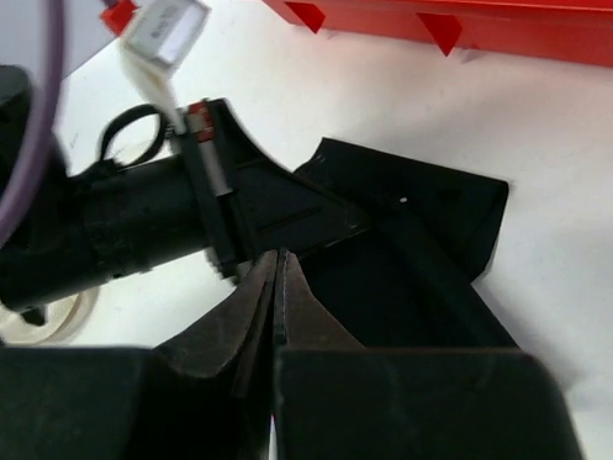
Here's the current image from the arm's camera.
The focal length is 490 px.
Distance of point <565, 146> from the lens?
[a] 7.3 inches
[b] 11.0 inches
b
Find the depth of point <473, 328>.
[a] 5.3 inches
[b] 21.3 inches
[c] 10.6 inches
c
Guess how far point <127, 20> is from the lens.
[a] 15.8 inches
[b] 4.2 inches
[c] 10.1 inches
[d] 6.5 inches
c
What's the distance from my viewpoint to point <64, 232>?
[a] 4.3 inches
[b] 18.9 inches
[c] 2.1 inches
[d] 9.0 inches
d
